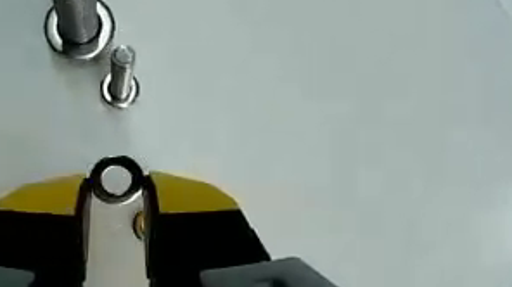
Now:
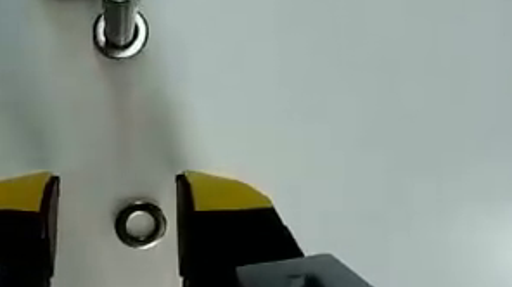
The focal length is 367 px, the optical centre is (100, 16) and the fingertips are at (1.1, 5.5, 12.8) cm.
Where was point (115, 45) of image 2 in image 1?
[118, 98]
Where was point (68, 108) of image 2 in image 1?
[86, 147]
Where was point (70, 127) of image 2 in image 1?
[89, 161]
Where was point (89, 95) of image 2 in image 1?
[100, 138]
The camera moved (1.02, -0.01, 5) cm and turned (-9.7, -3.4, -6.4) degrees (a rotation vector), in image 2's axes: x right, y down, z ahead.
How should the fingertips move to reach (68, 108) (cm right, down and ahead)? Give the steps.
In image 1: (86, 147)
Lens distortion: small
Without the rotation = (86, 147) rotated by (9.7, 3.4, 6.4) degrees = (97, 79)
Shift in x = 97 - 68 = 29 px
Pixels from centre = 97 - 100 = -3 px
Depth = (focal length · move right - pixels from centre · move ahead) / shift = (367 · 1.02 - (-3) · 5) / 29 = (374.34 - (-15)) / 29 = 389.34 / 29 = 13.4 cm
Right of the camera = (x - centre x) · depth / focal length = (68 - 100) · 13.4 / 367 = -1.2 cm
Down from the camera = (y - centre y) · depth / focal length = (108 - 16) · 13.4 / 367 = 3.4 cm
Offset = (right, down, depth) - fingertips = (-1.2, 3.4, 13.4) - (1.1, 5.5, 12.8) = (-2.3, -2.1, 0.6) cm
Between the fingers? no
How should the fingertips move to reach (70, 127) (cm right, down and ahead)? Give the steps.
In image 1: (89, 161)
Lens distortion: too large to triangulate
Estimated depth ≈ 13.5 cm
Right of the camera ≈ -1.2 cm
Down from the camera ≈ 4.2 cm
Offset = (right, down, depth) - fingertips = (-1.2, 4.2, 13.5) - (1.1, 5.5, 12.8) = (-2.3, -1.3, 0.7) cm
Between the fingers? maybe
